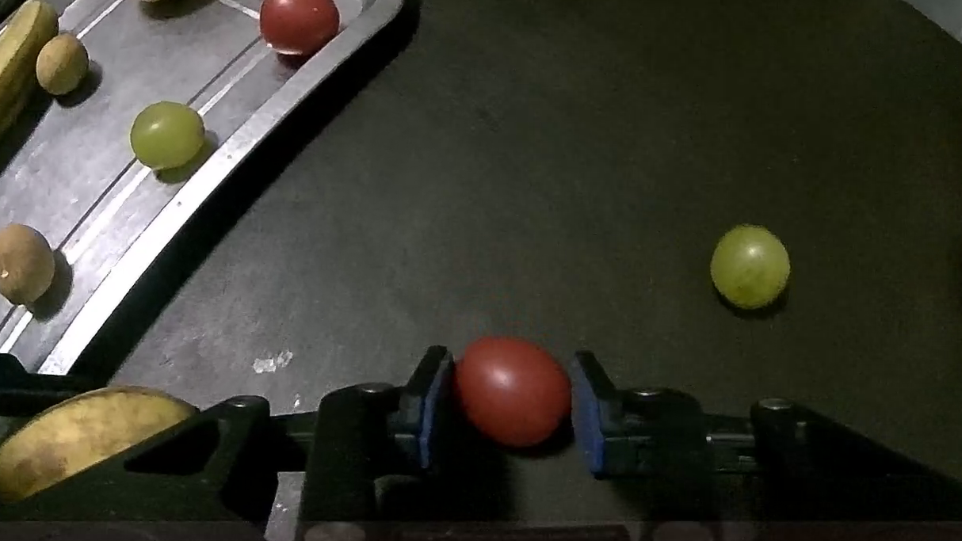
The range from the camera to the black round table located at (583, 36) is 25 cm.
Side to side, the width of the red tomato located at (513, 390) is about 3 cm.
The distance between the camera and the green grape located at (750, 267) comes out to 18 cm.
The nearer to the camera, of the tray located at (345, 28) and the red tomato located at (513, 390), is the red tomato.
